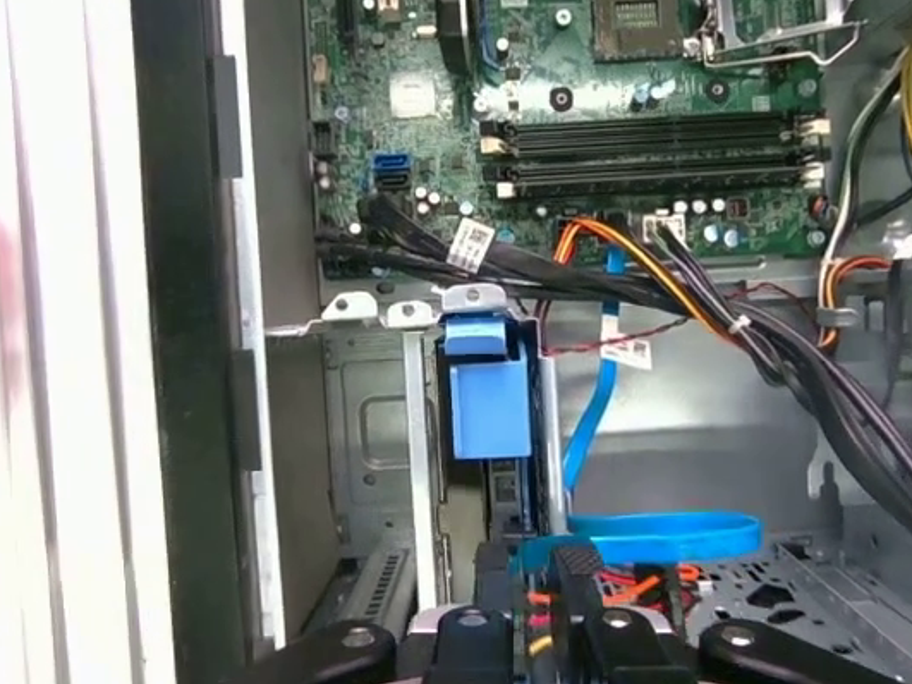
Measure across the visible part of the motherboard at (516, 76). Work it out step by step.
Actual size ≈ 24.3 cm
Edges: (308, 76), (820, 76)
Size in pixels = 820 - 308 = 512 px
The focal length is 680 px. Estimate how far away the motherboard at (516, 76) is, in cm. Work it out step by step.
Distance = focal length · actual size / size in pixels = 680 · 24.3 / 512 = 32.3 cm
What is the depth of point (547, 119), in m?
0.325
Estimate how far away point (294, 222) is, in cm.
28.5
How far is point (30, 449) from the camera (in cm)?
34.8
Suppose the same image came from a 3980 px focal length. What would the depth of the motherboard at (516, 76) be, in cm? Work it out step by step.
Distance = focal length · actual size / size in pixels = 3980 · 24.3 / 512 = 188.9 cm
